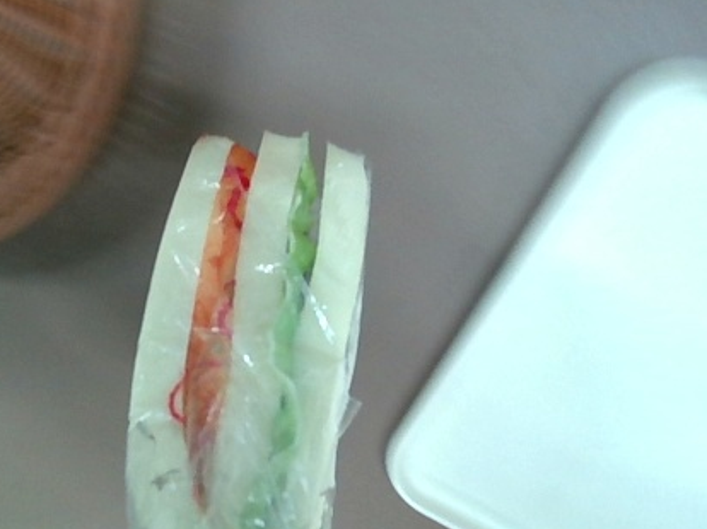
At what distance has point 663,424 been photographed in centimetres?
35.0

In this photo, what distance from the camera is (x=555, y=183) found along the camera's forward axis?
324 mm

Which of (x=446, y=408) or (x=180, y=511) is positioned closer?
(x=180, y=511)

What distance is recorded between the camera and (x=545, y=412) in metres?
0.35

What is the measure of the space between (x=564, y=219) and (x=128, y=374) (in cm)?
25.2

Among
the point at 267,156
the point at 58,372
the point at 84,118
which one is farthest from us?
the point at 58,372

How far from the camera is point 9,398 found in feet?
1.29

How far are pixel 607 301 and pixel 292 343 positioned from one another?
244 mm

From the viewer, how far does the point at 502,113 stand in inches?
12.84

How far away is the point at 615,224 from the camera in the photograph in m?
0.33

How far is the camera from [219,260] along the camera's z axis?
0.14m

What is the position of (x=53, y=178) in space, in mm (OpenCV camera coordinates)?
(-147, -42, 315)

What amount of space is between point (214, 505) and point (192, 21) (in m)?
0.27

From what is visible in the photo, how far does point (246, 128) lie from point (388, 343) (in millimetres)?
135

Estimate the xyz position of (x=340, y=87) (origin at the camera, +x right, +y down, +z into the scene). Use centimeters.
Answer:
(-0.7, -8.7, 33.0)

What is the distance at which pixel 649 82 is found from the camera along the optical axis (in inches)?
12.33

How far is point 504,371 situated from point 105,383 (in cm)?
22.8

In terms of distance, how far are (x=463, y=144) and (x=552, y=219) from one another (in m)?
0.06

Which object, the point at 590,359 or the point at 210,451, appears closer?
the point at 210,451

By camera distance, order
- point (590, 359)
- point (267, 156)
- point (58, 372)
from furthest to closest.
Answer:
point (58, 372) > point (590, 359) > point (267, 156)

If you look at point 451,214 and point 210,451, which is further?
point 451,214

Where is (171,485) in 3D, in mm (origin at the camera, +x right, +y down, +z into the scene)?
(-34, 42, 121)

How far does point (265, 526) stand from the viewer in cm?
12.1
